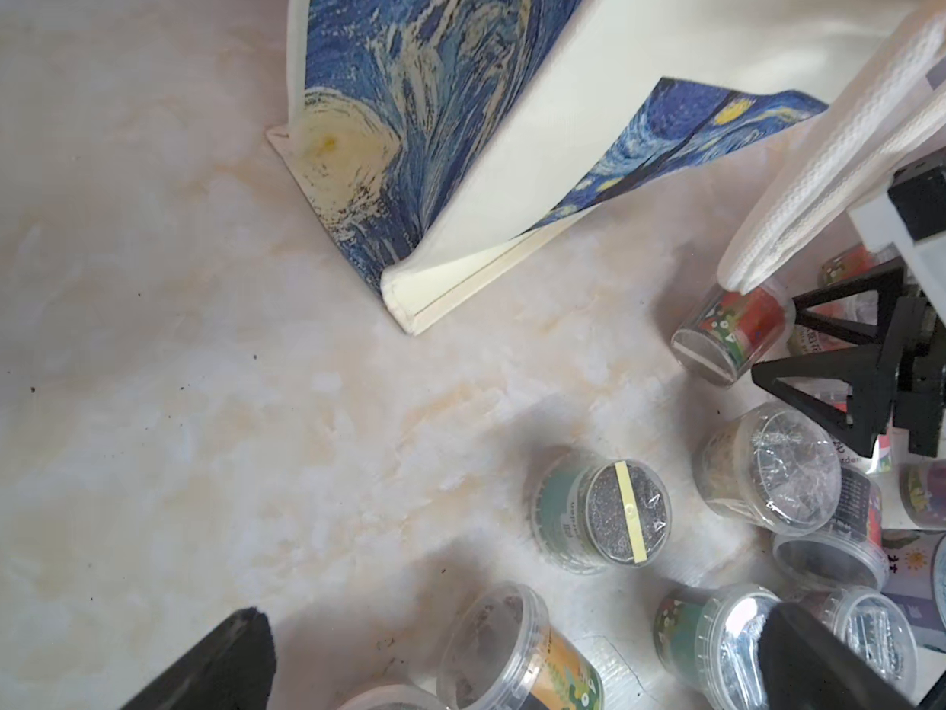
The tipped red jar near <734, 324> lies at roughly 36 centimetres from the camera.
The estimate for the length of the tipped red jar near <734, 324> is 9 centimetres.
